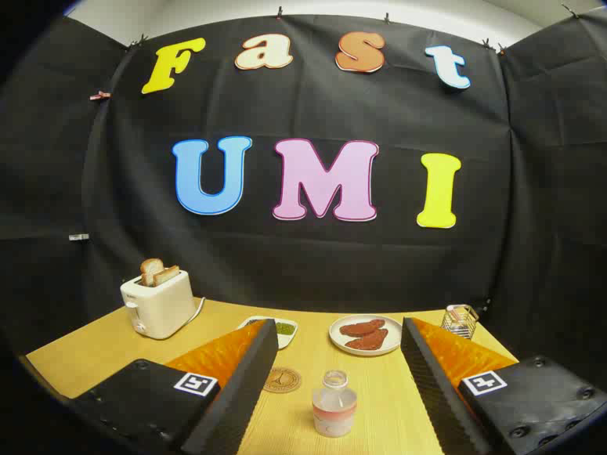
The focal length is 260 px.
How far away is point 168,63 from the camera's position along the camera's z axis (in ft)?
2.574

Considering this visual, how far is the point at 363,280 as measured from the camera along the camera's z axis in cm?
83.3

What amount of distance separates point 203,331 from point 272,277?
32.7cm

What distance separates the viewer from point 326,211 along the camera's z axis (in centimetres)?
81.4

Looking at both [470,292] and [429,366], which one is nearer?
[429,366]

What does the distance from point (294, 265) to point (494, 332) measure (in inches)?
34.52

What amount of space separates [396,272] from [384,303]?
13.6 centimetres

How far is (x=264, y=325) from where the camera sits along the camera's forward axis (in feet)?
0.452

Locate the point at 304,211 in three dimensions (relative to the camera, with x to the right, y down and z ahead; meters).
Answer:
(0.002, -0.057, 0.819)

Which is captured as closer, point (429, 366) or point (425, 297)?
point (429, 366)

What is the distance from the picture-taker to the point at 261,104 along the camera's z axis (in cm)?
78.5

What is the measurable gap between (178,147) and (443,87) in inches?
40.45

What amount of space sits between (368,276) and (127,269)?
100.1 cm

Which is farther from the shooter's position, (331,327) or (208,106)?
(208,106)

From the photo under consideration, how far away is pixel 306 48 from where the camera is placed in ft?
2.432

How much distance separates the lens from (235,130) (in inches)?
31.65

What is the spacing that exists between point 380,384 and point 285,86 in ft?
3.316

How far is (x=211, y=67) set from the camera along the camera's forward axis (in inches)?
30.63

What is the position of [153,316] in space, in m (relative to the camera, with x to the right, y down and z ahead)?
(-0.375, 0.249, 0.515)

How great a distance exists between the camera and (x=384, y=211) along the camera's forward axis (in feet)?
2.622

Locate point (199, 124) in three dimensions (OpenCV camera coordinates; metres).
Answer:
(-0.394, -0.414, 0.811)
